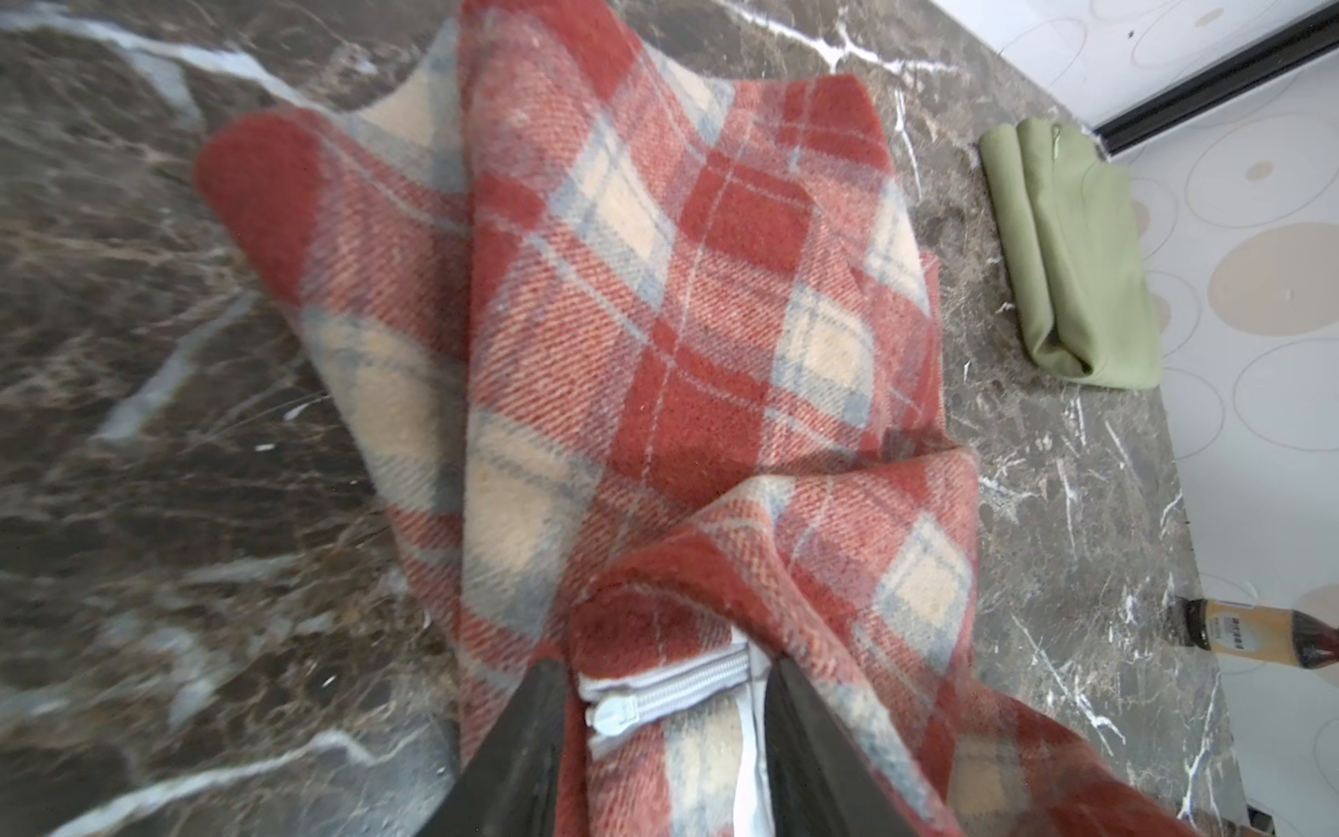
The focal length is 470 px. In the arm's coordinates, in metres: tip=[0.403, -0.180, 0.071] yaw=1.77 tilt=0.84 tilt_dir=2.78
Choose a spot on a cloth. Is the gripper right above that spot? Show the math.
Cloth: at (602, 280)
Going straight down, the gripper lands at: (560, 633)
Gap right in the image ≈ -0.005 m (measured in the arm's xy plane; from this camera angle, the point appears right of the landing spot)
Gap up in the image ≈ 0.094 m
Image right, in the arm's axes = (cos(yaw), sin(yaw)) = (cos(1.77), sin(1.77)) = (-0.198, 0.980)
Image up, in the arm's axes = (-sin(yaw), cos(yaw)) = (-0.980, -0.198)
Move = gap right * image right + gap up * image up = -0.005 * (-0.198, 0.980) + 0.094 * (-0.980, -0.198) = (-0.091, -0.024) m
Goal = tip + move = (0.403, -0.180) + (-0.091, -0.024) = (0.312, -0.204) m
Distance to move = sqrt((-0.091)^2 + (-0.024)^2) = 0.094 m
Lined up (within 0.02 m)? 0.094 >= 0.02, so no
